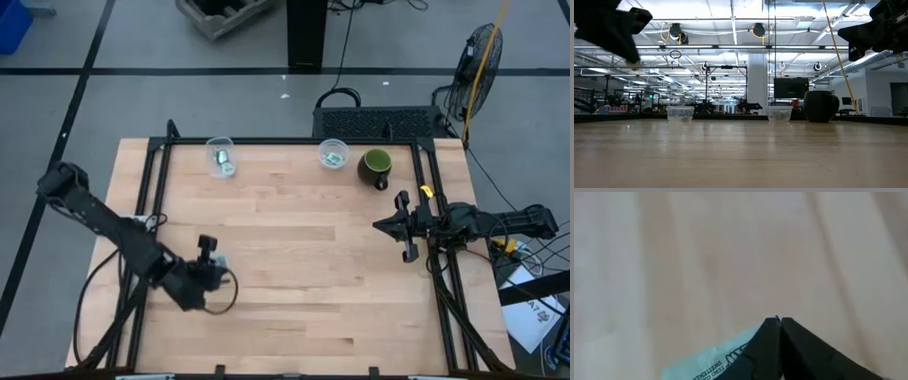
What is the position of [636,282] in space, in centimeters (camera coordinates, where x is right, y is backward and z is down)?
(-11.6, -30.3, -0.4)

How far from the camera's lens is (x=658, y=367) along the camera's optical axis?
26.6cm

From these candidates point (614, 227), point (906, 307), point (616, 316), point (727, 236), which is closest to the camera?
point (906, 307)

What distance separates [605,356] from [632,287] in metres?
0.081

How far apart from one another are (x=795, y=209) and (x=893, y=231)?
81 millimetres

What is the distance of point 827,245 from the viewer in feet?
0.707

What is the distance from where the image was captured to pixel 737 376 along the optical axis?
0.062 metres

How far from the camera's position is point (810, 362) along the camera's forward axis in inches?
2.68

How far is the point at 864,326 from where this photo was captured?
7.58 inches

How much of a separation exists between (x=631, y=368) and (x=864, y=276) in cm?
23.8

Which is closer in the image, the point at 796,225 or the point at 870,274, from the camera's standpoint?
the point at 870,274

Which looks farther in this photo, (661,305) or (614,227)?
(614,227)

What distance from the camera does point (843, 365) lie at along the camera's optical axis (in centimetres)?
6.5

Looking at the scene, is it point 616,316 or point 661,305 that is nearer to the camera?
point 661,305

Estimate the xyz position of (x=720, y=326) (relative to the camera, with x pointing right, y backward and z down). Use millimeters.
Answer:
(-18, -245, 37)

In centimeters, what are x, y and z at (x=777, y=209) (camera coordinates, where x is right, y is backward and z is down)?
(3.3, -24.2, -7.0)

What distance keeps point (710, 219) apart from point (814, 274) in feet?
0.402

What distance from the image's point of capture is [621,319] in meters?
0.302

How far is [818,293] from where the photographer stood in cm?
21.1

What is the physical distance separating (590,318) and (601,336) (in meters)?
0.031

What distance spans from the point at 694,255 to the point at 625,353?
0.126m

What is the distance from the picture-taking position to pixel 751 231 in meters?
0.250

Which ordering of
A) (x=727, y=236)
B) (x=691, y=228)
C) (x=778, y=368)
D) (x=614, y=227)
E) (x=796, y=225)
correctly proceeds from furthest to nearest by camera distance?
(x=614, y=227) → (x=691, y=228) → (x=727, y=236) → (x=796, y=225) → (x=778, y=368)
